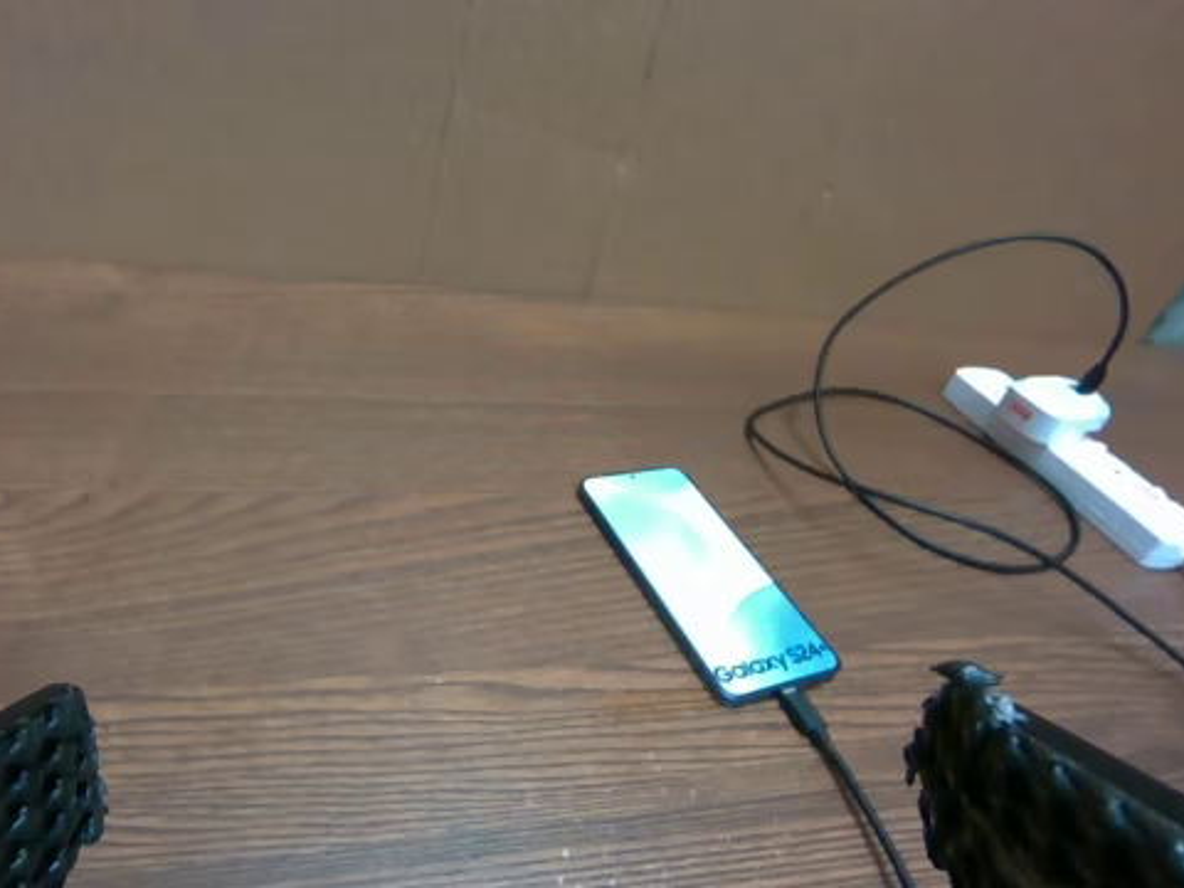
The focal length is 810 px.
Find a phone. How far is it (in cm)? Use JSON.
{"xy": [748, 640], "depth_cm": 40.0}
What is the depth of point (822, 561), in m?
0.47
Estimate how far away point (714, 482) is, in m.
0.52
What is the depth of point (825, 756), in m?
0.36
